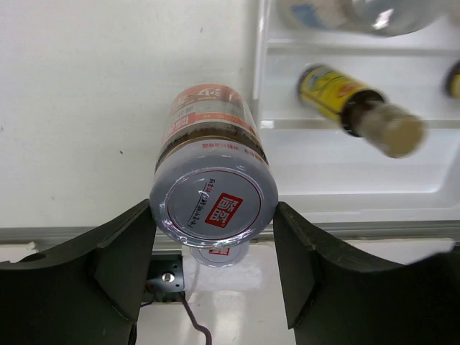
Question: Would the lid at 214,193 go between two walls 80 mm apart?
[1] Yes
[2] No
Answer: 1

